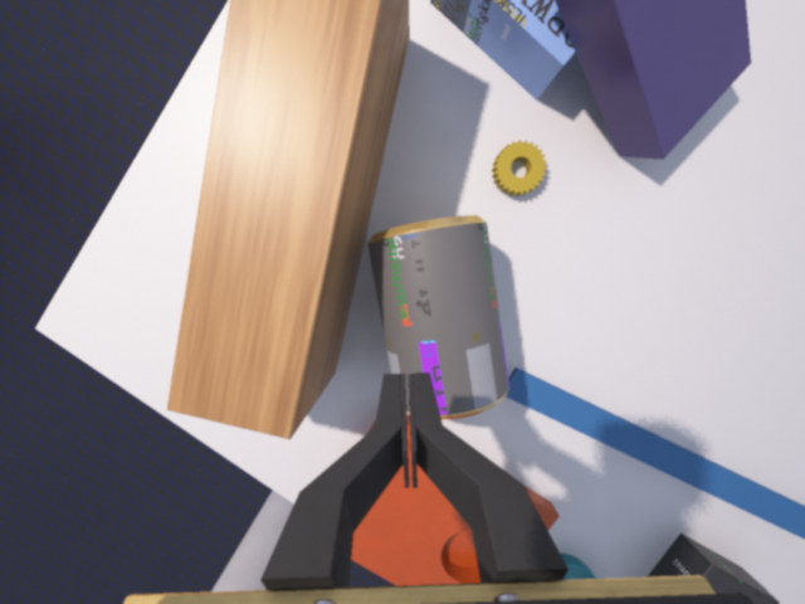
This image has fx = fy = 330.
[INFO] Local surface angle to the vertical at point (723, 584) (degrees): 90
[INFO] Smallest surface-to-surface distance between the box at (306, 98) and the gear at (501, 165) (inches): 3.0
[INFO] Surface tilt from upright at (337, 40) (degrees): 90
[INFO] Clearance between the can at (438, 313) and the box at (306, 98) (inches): 0.3
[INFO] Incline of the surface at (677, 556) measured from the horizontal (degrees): 90
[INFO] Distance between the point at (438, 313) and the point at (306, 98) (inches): 4.5
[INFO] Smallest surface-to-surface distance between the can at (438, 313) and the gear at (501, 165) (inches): 1.4
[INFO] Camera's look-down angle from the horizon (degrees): 83
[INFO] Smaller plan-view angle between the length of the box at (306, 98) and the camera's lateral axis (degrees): 77
